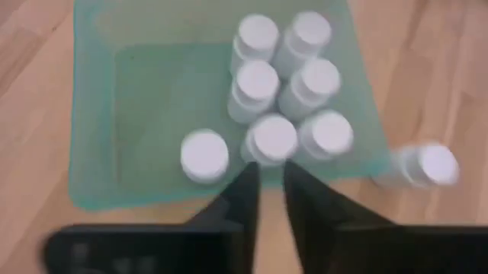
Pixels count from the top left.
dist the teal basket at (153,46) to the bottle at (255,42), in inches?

roughly 5.0 inches

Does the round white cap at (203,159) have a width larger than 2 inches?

no

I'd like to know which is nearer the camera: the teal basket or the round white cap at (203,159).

the round white cap

